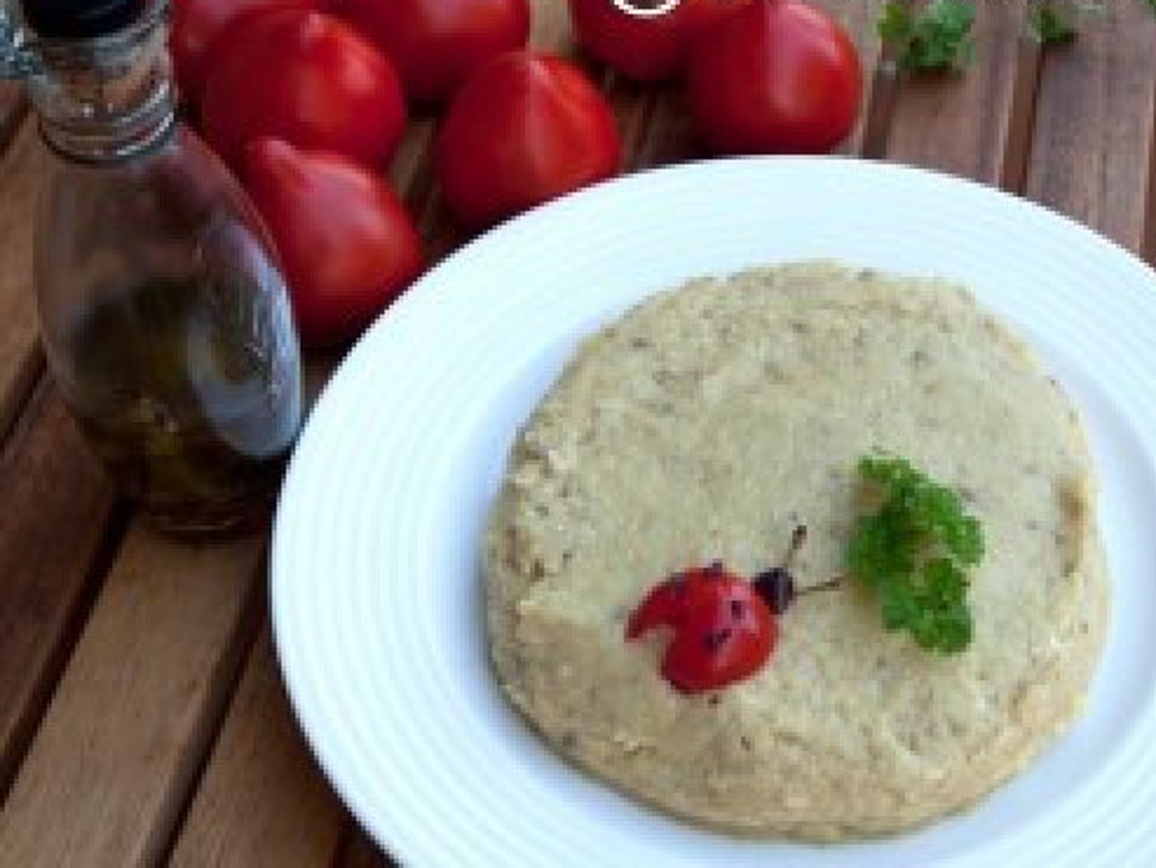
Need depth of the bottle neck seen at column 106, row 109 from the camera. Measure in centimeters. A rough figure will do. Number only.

75

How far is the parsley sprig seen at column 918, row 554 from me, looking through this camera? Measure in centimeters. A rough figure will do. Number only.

75

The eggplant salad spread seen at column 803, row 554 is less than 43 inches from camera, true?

yes

